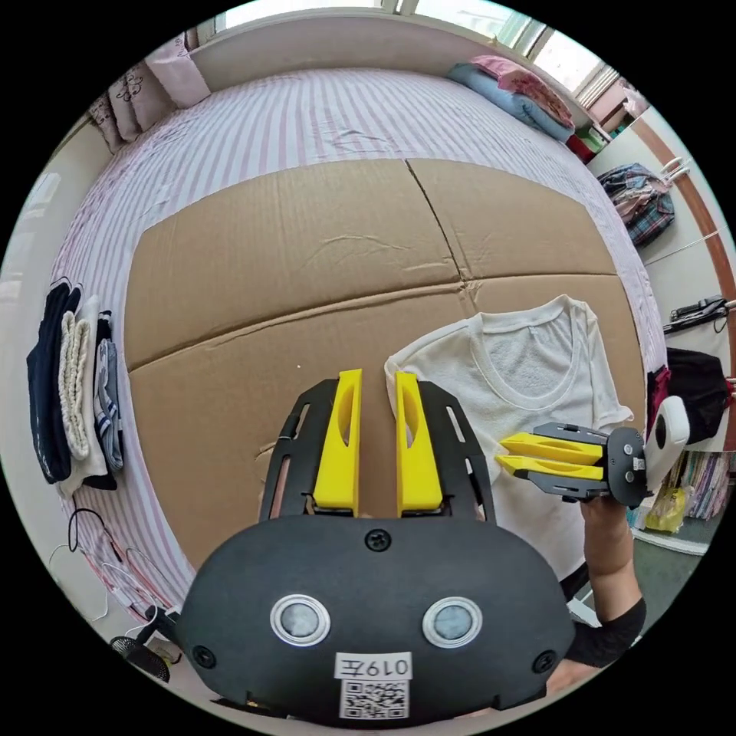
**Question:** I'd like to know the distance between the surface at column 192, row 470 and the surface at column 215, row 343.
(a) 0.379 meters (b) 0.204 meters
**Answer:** (b)

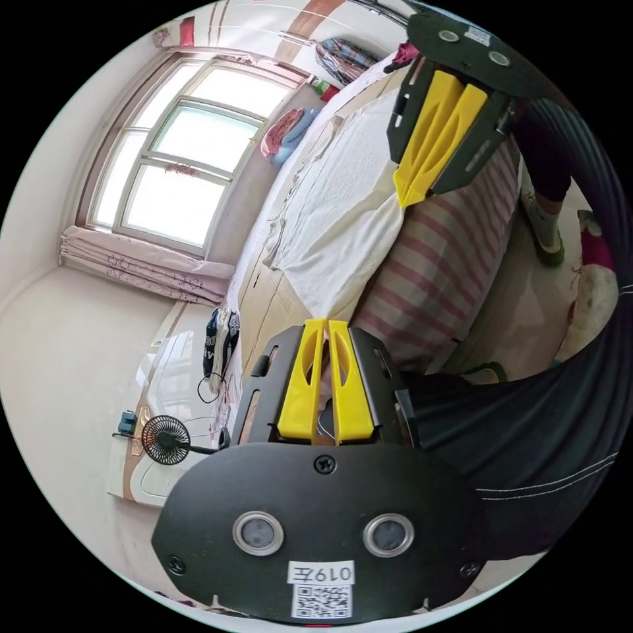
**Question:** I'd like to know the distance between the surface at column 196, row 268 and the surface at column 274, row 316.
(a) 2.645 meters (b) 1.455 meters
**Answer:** (a)

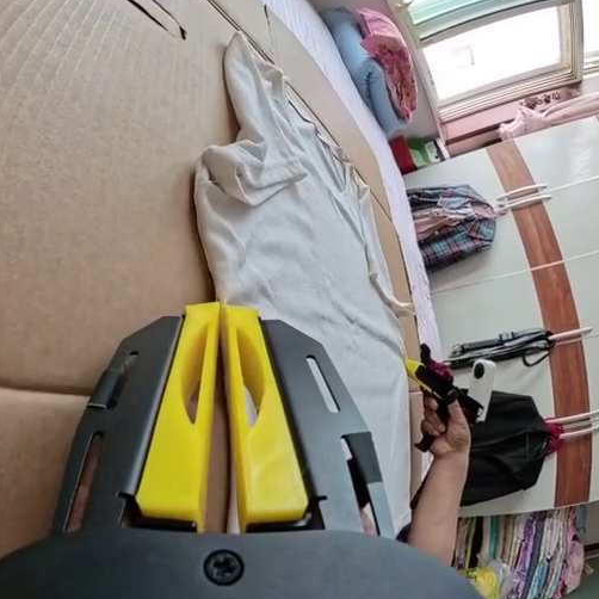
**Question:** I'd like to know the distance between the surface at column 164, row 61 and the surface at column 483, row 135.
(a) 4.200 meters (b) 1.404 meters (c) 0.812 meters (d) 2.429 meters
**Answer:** (a)

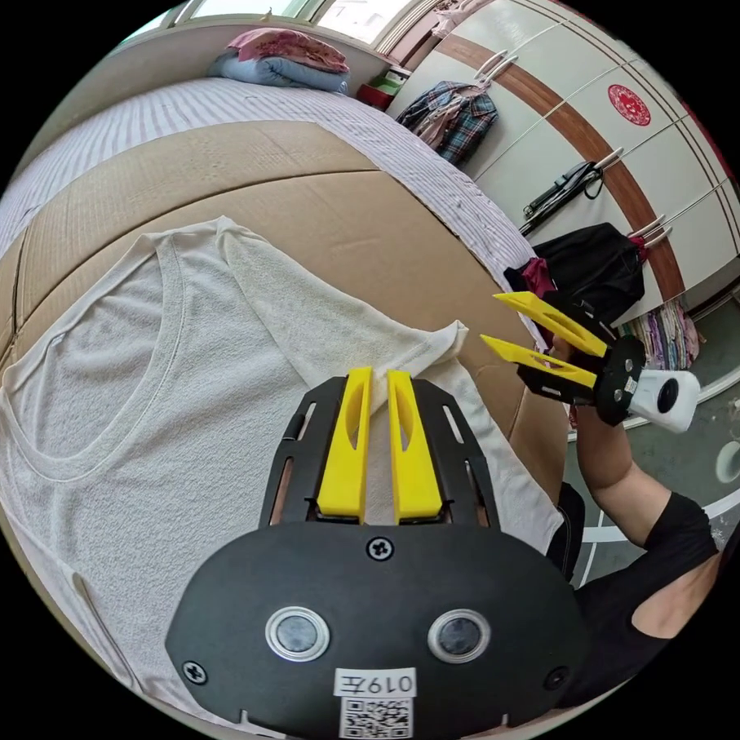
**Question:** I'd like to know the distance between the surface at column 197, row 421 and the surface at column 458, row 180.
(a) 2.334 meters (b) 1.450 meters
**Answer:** (b)

